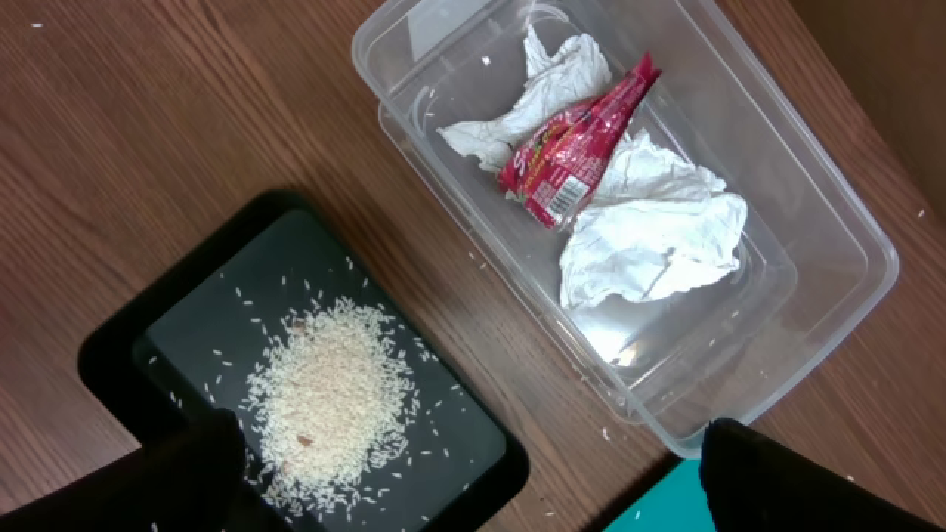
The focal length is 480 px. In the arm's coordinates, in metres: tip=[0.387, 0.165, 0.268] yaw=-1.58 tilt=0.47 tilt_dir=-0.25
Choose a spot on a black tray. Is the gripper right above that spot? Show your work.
Black tray: at (150, 359)
Going straight down, the gripper lands at: (429, 312)
Error right in the picture ≈ -0.201 m
Error up in the picture ≈ -0.034 m
Picture right, in the arm's axes = (cos(yaw), sin(yaw)) = (cos(-1.58), sin(-1.58)) = (-0.009, -1.000)
Picture up, in the arm's axes = (-sin(yaw), cos(yaw)) = (1.000, -0.009)
Move = error right * picture right + error up * picture up = -0.201 * (-0.009, -1.000) + (-0.034) * (1.000, -0.009) = (-0.032, 0.201) m
Goal = tip + move = (0.387, 0.165) + (-0.032, 0.201) = (0.355, 0.366) m
Distance to move = sqrt((-0.032)^2 + 0.201^2) = 0.204 m
Lined up (within 0.02 m)? 0.204 >= 0.02, so no
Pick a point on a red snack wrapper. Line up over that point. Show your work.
Red snack wrapper: at (553, 172)
Going straight down, the gripper lands at: (429, 312)
Error right in the picture ≈ 0.087 m
Error up in the picture ≈ 0.103 m
Picture right, in the arm's axes = (cos(yaw), sin(yaw)) = (cos(-1.58), sin(-1.58)) = (-0.009, -1.000)
Picture up, in the arm's axes = (-sin(yaw), cos(yaw)) = (1.000, -0.009)
Move = error right * picture right + error up * picture up = 0.087 * (-0.009, -1.000) + 0.103 * (1.000, -0.009) = (0.102, -0.088) m
Goal = tip + move = (0.387, 0.165) + (0.102, -0.088) = (0.489, 0.077) m
Distance to move = sqrt(0.102^2 + (-0.088)^2) = 0.135 m
Already lined up (within 0.02 m)? 0.135 >= 0.02, so no
